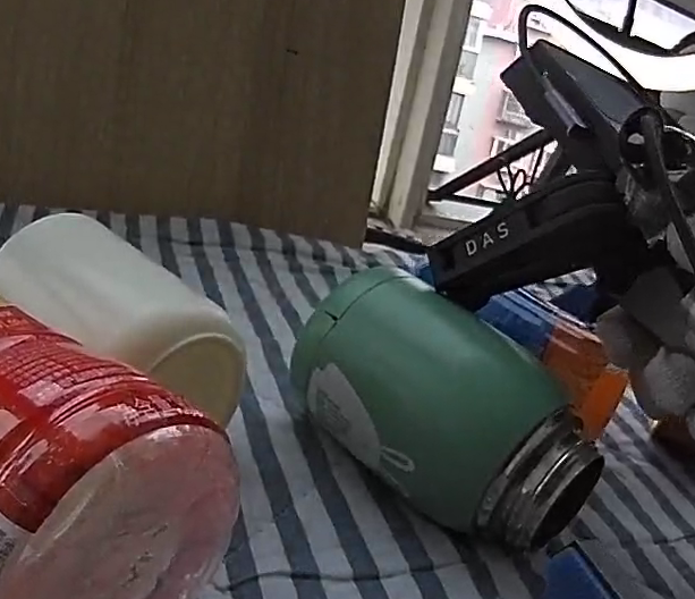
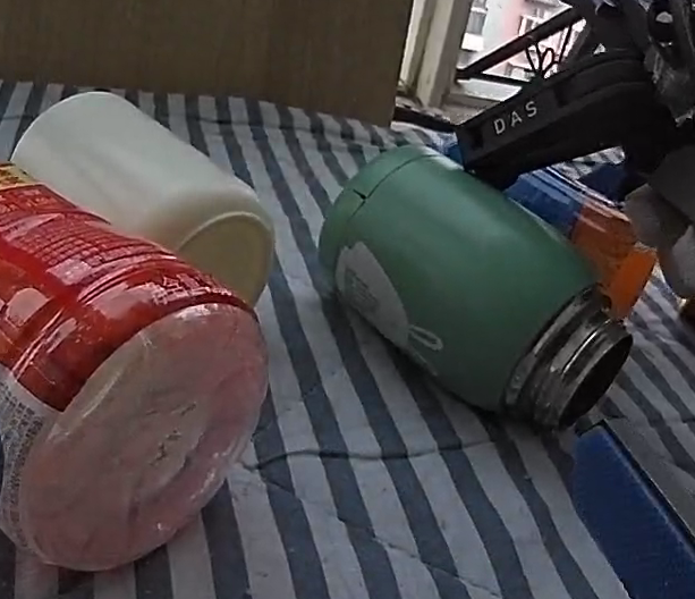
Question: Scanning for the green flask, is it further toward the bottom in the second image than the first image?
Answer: No.

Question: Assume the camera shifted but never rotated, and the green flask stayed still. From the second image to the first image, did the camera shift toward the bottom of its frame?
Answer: No.

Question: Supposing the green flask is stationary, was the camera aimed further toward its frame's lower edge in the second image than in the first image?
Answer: Yes.

